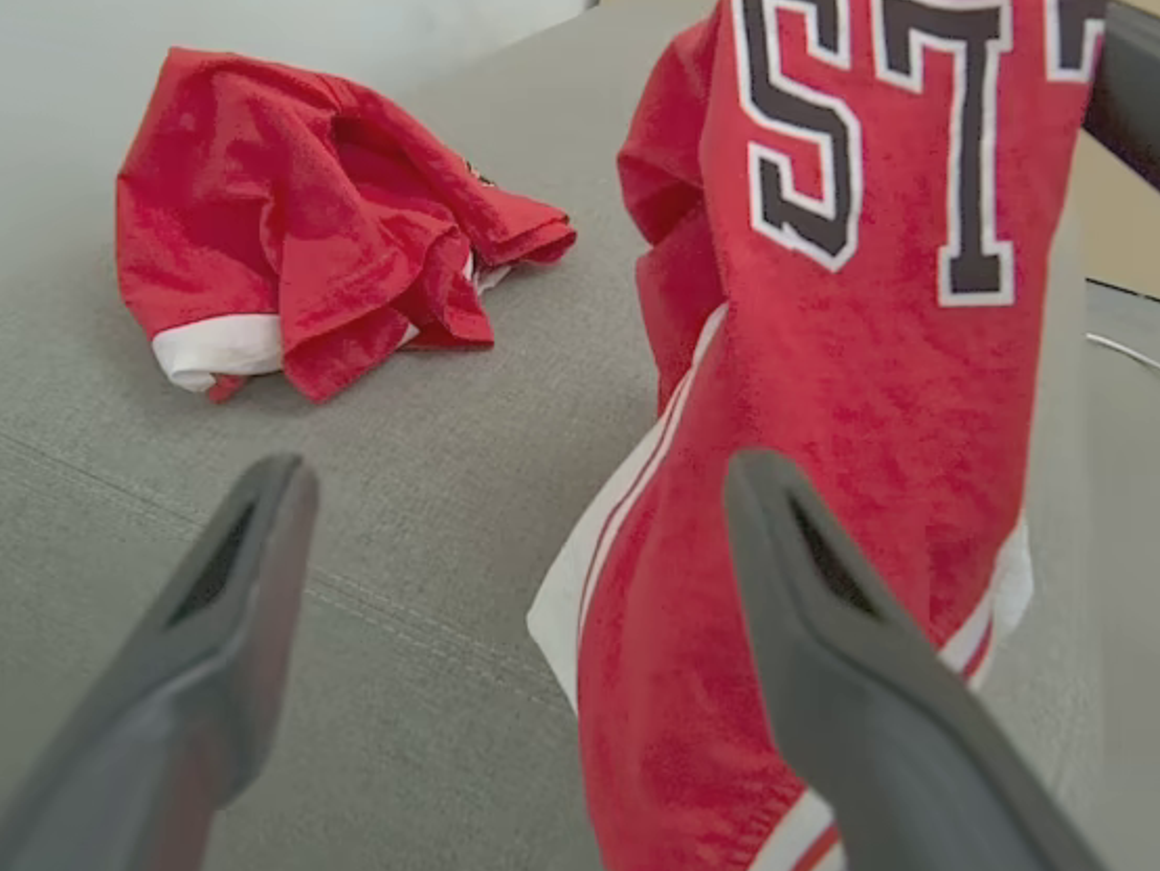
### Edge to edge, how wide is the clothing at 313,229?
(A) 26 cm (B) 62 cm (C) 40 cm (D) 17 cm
D

